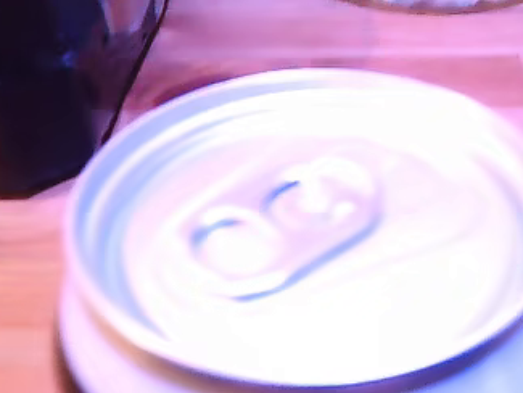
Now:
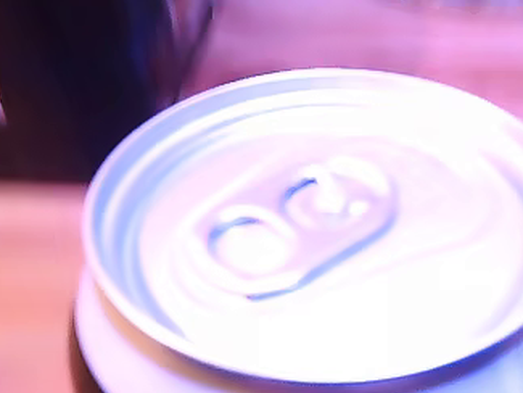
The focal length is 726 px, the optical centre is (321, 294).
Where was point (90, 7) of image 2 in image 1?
[15, 6]
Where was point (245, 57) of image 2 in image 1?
[194, 59]
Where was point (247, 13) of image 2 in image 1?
[193, 20]
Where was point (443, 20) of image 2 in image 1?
[391, 21]
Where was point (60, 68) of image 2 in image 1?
out of view
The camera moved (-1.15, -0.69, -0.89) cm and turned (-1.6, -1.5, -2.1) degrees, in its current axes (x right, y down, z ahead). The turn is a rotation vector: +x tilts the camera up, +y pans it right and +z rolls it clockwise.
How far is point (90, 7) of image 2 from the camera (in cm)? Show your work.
Same point in image 1: (15, 6)
Lens distortion: small
With the camera's turn undone = (15, 6) rotated by (1.6, 1.5, 2.1) degrees = (45, -25)
Disparity in x = 45 − 90 = -45 px
Pixels from centre = 45 − 321 = -276 px
Depth = (focal length × move right − pixels from centre × move ahead) / disparity = (726 × (-1.15) − (-276) × (-0.89)) / (-45) = (-834.9 − 245.64) / (-45) = -1080.54 / (-45) = 24.0 cm
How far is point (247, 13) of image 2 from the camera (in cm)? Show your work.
Same point in image 1: (193, 20)
Lens distortion: small
With the camera's turn undone = (193, 20) rotated by (1.6, 1.5, 2.1) degrees = (222, -6)
Disparity in x = 222 − 247 = -25 px
Pixels from centre = 222 − 321 = -99 px
Depth = (focal length × move right − pixels from centre × move ahead) / disparity = (726 × (-1.15) − (-99) × (-0.89)) / (-25) = (-834.9 − 88.11) / (-25) = -923.01 / (-25) = 36.9 cm
